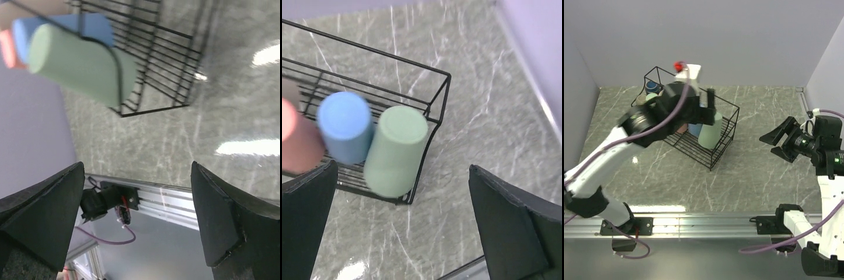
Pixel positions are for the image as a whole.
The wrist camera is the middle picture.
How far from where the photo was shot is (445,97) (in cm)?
32.9

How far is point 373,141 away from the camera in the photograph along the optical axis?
296 mm

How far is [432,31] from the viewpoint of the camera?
2.180 feet

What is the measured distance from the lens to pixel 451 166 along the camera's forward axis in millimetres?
569

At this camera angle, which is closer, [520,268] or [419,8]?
[520,268]

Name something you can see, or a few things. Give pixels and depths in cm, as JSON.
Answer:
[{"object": "blue cup", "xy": [345, 123], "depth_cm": 26.0}, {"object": "pale-green tumbler", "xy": [397, 146], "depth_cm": 26.5}]

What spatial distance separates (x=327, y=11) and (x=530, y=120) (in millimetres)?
632

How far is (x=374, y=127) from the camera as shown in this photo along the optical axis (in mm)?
291

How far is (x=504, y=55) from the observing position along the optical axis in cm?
70.5

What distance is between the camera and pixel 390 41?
0.62 m

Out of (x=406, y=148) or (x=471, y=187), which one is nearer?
(x=471, y=187)

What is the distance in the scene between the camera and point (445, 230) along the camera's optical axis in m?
0.53

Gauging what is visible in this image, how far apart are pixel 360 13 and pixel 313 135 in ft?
1.51

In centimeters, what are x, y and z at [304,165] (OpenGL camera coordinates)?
(-17.3, -3.7, -32.7)

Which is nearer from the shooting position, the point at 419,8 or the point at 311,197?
the point at 311,197

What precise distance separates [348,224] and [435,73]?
438mm

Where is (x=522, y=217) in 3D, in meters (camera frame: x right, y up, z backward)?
(0.034, -0.026, -0.077)

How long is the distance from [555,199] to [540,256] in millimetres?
651
